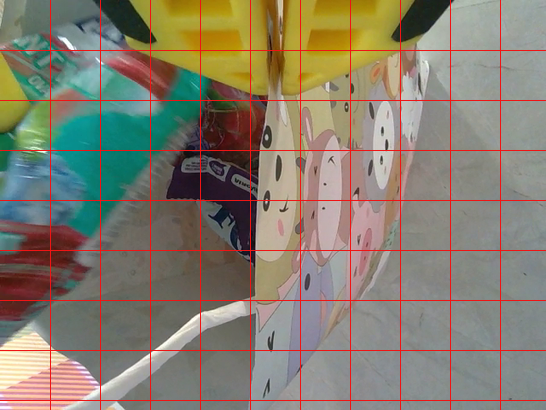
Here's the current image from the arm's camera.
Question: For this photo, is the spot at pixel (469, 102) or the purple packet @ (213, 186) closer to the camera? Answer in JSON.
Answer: {"value": "purple packet @ (213, 186)"}

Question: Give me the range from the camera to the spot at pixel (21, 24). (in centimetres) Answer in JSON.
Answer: {"value_cm": 15.4}

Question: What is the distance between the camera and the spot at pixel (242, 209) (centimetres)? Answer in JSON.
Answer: {"value_cm": 19.4}

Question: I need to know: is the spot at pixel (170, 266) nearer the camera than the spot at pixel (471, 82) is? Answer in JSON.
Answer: {"value": true}

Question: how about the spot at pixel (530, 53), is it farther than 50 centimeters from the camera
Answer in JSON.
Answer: {"value": false}

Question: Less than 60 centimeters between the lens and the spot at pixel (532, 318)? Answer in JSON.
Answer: {"value": true}

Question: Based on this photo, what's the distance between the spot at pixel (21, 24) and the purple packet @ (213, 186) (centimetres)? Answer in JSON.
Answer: {"value_cm": 11.7}

